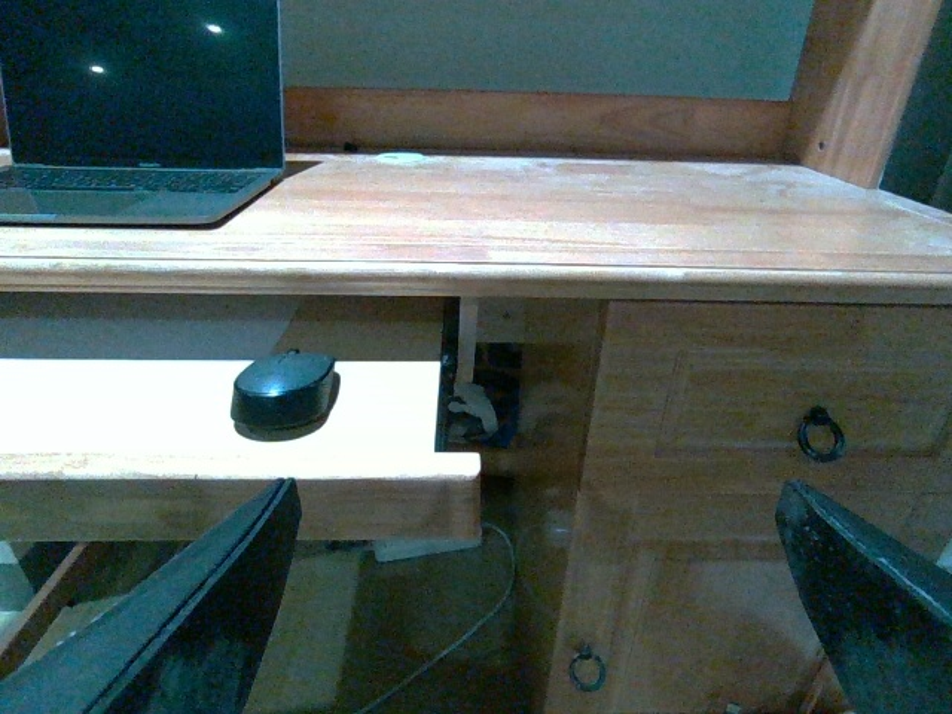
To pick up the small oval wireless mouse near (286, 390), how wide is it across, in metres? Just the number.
0.060
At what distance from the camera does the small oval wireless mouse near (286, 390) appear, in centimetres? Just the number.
35.7
